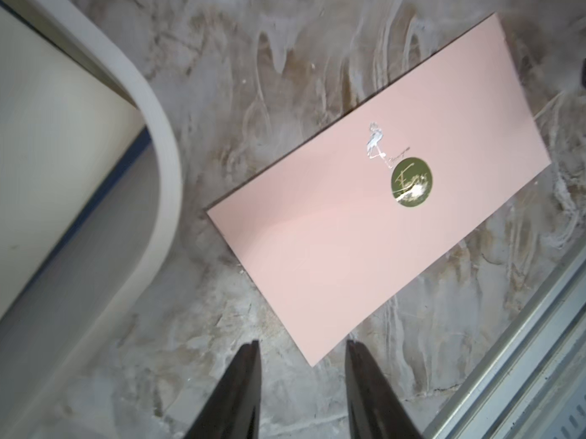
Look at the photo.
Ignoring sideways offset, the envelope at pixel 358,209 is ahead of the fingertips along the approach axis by 9.4 centimeters.
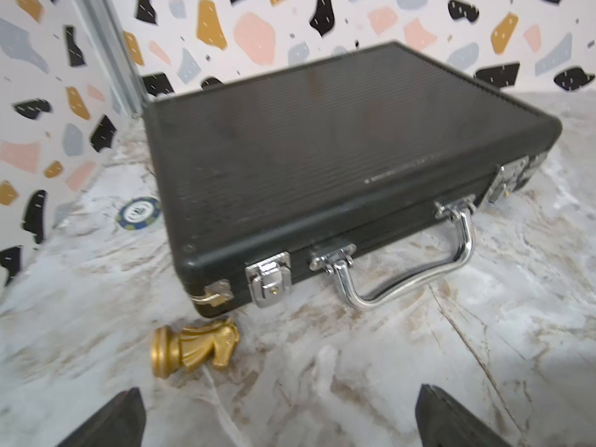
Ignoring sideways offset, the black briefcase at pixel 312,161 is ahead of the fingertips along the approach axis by 13.7 centimeters.
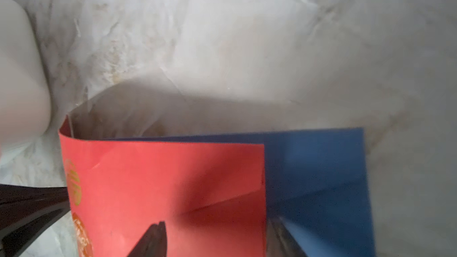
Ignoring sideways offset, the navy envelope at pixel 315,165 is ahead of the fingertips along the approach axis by 1.0 centimeters.
